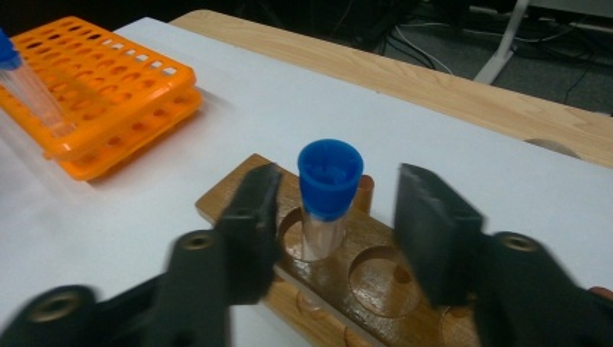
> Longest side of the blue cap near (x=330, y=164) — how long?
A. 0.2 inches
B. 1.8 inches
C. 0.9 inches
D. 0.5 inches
C. 0.9 inches
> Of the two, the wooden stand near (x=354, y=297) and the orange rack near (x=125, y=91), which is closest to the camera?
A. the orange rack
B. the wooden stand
B. the wooden stand
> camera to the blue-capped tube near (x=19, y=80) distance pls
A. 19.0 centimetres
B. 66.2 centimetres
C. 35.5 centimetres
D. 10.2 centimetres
A. 19.0 centimetres
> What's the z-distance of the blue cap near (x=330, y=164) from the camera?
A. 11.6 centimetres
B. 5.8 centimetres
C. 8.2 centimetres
C. 8.2 centimetres
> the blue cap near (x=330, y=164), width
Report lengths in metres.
0.014 metres
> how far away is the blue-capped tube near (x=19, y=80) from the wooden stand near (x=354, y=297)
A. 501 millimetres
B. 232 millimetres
B. 232 millimetres
